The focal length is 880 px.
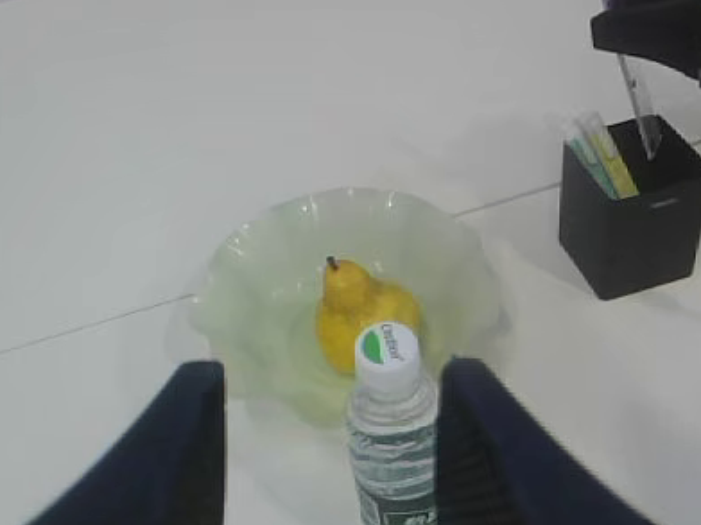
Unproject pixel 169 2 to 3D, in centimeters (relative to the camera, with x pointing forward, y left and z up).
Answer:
(105.6, 22.2, 31.9)

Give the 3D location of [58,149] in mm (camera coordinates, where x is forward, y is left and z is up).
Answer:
(875, 295, 114)

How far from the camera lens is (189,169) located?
0.829 m

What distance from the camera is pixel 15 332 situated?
2.331ft

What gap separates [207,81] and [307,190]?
0.732 ft

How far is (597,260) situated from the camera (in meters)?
0.643

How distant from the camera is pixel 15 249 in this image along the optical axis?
780mm

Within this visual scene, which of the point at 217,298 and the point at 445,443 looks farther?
the point at 217,298

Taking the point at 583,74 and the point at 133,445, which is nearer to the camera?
the point at 133,445

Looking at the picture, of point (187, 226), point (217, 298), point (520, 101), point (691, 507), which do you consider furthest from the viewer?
point (520, 101)

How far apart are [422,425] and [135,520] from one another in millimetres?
382

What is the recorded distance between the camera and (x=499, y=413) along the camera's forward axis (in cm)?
10.4

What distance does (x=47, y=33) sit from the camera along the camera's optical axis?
1038 millimetres

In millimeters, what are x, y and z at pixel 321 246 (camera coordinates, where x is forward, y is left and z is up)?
(703, 23, 13)

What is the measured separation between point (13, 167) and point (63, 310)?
0.719ft

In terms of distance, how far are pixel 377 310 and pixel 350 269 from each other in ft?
0.109

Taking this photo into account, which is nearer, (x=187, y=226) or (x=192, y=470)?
(x=192, y=470)

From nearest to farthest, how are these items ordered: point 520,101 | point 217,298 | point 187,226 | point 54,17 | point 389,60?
1. point 217,298
2. point 187,226
3. point 520,101
4. point 389,60
5. point 54,17

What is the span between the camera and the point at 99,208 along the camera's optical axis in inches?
31.70

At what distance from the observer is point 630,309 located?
657 millimetres

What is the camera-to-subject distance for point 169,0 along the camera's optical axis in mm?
1060

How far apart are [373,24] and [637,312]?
0.469 meters

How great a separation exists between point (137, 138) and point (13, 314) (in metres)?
0.232
